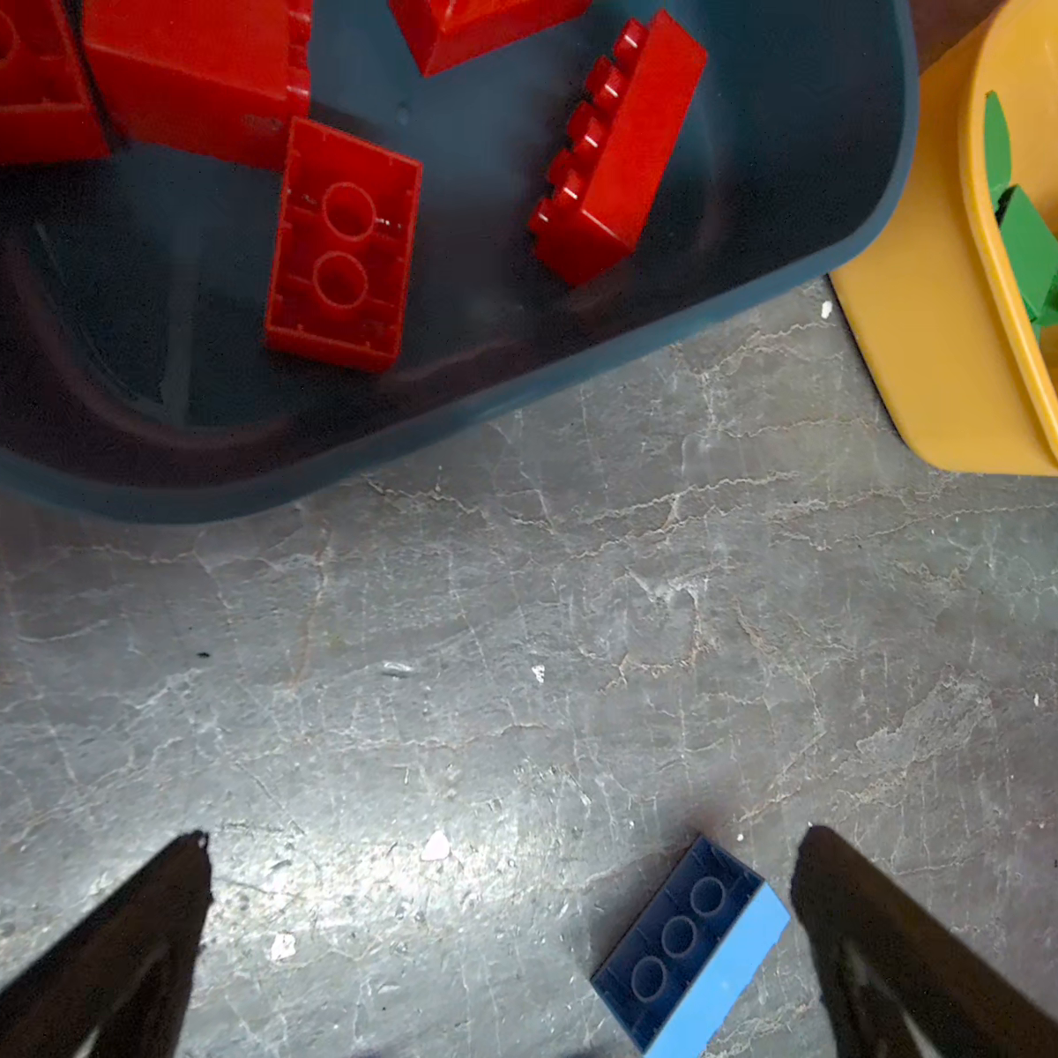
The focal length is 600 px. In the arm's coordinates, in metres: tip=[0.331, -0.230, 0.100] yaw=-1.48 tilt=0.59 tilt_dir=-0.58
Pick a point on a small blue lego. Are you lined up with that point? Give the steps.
Small blue lego: at (670, 982)
Spot straight below the gripper: (379, 704)
Error right in the image ≈ 0.092 m
Error up in the image ≈ -0.093 m
Image right, in the arm's axes = (cos(yaw), sin(yaw)) = (cos(-1.48), sin(-1.48)) = (0.091, -0.996)
Image up, in the arm's axes = (-sin(yaw), cos(yaw)) = (0.996, 0.091)
Move = error right × image right + error up × image up = 0.092 × (0.091, -0.996) + (-0.093) × (0.996, 0.091) = (-0.084, -0.100) m
New position = tip + move = (0.331, -0.230) + (-0.084, -0.100) = (0.247, -0.330) m
Distance to move = √((-0.084)² + (-0.100)²) = 0.131 m
Lined up (within 0.02 m)? 0.131 ≥ 0.02, so no
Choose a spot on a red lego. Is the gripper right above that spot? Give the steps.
Red lego: at (353, 185)
Spot straight below the gripper: (379, 704)
Error right in the image ≈ -0.010 m
Error up in the image ≈ 0.127 m
Image right, in the arm's axes = (cos(yaw), sin(yaw)) = (cos(-1.48), sin(-1.48)) = (0.091, -0.996)
Image up, in the arm's axes = (-sin(yaw), cos(yaw)) = (0.996, 0.091)
Move = error right × image right + error up × image up = -0.010 × (0.091, -0.996) + 0.127 × (0.996, 0.091) = (0.126, 0.022) m
New position = tip + move = (0.331, -0.230) + (0.126, 0.022) = (0.457, -0.208) m
Distance to move = √(0.126² + 0.022²) = 0.128 m
Lined up (within 0.02 m)? 0.128 ≥ 0.02, so no
